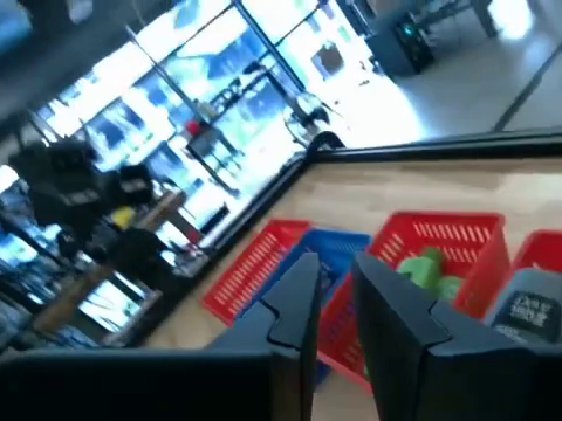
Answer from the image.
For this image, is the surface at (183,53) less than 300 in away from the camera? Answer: Yes.
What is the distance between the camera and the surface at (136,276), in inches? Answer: Around 26.9 in.
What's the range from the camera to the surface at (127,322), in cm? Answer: Around 75.1 cm.
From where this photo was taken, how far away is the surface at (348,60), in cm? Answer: Around 414.6 cm.
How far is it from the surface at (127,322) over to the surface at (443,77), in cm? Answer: Around 305.5 cm.
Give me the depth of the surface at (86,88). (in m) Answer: Around 3.455 m.
